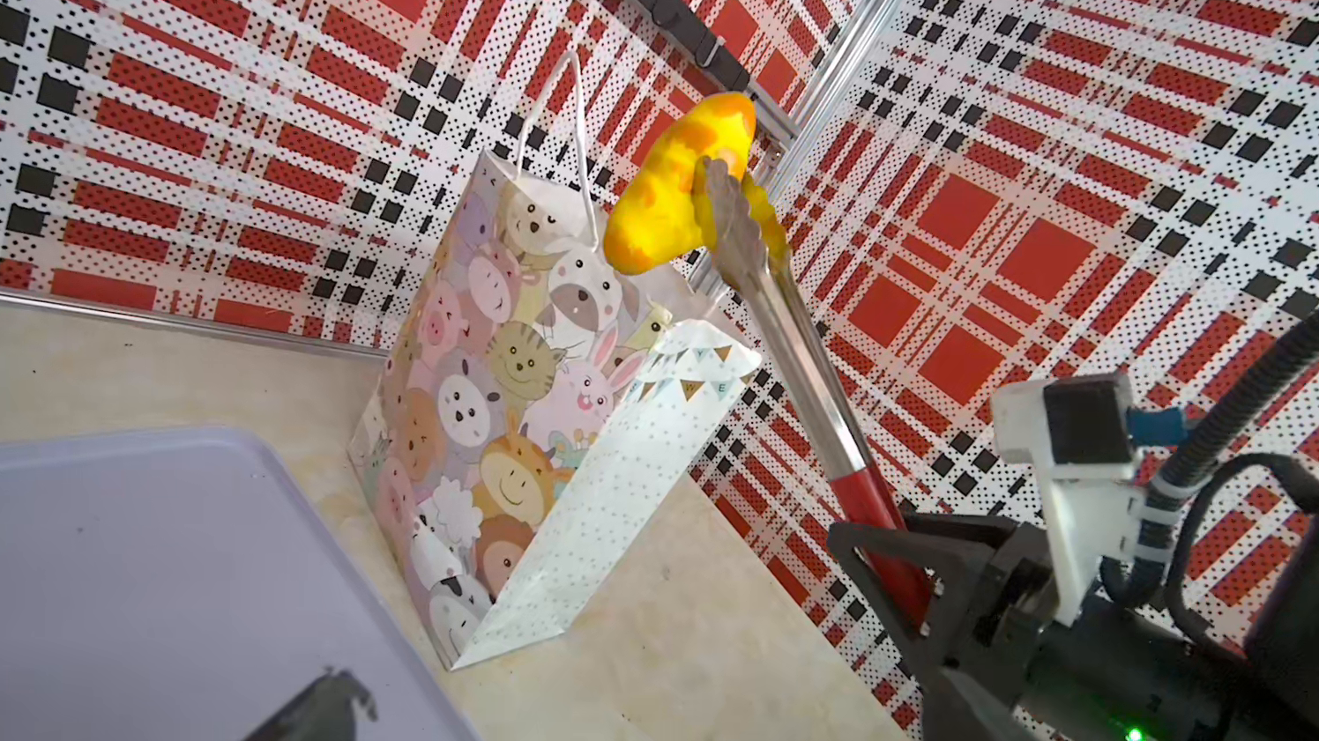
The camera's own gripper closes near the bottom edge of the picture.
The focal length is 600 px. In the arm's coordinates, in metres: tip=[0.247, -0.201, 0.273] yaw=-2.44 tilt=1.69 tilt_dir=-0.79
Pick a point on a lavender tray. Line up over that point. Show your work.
Lavender tray: pixel (55, 580)
Going straight down, the gripper lands: below the picture
Gap right in the picture ≈ -0.197 m
Gap up in the picture ≈ 0.187 m
Picture right, in the arm's axes = (cos(yaw), sin(yaw)) = (cos(-2.44), sin(-2.44)) = (-0.764, -0.645)
Picture up, in the arm's axes = (-sin(yaw), cos(yaw)) = (0.645, -0.764)
Move = gap right * picture right + gap up * picture up = -0.197 * (-0.764, -0.645) + 0.187 * (0.645, -0.764) = (0.271, -0.016) m
Goal = tip + move = (0.247, -0.201) + (0.271, -0.016) = (0.518, -0.217) m
Length of the move = sqrt(0.271^2 + (-0.016)^2) = 0.271 m
Lined up before the move (within 0.02 m)? 0.271 >= 0.02, so no
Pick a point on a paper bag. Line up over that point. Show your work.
Paper bag: pixel (541, 443)
Going straight down, the gripper lands: below the picture
Gap right in the picture ≈ -0.010 m
Gap up in the picture ≈ 0.260 m
Picture right, in the arm's axes = (cos(yaw), sin(yaw)) = (cos(-2.44), sin(-2.44)) = (-0.764, -0.645)
Picture up, in the arm's axes = (-sin(yaw), cos(yaw)) = (0.645, -0.764)
Move = gap right * picture right + gap up * picture up = -0.010 * (-0.764, -0.645) + 0.260 * (0.645, -0.764) = (0.175, -0.192) m
Goal = tip + move = (0.247, -0.201) + (0.175, -0.192) = (0.422, -0.393) m
Length of the move = sqrt(0.175^2 + (-0.192)^2) = 0.260 m
Lined up before the move (within 0.02 m)? 0.260 >= 0.02, so no
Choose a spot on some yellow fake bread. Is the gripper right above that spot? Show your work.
Yellow fake bread: pixel (674, 196)
Going straight down, the gripper lands: below the picture
Gap right in the picture ≈ -0.011 m
Gap up in the picture ≈ 0.272 m
Picture right, in the arm's axes = (cos(yaw), sin(yaw)) = (cos(-2.44), sin(-2.44)) = (-0.764, -0.645)
Picture up, in the arm's axes = (-sin(yaw), cos(yaw)) = (0.645, -0.764)
Move = gap right * picture right + gap up * picture up = -0.011 * (-0.764, -0.645) + 0.272 * (0.645, -0.764) = (0.184, -0.201) m
Goal = tip + move = (0.247, -0.201) + (0.184, -0.201) = (0.431, -0.402) m
Length of the move = sqrt(0.184^2 + (-0.201)^2) = 0.273 m
Lined up (within 0.02 m)? 0.273 >= 0.02, so no
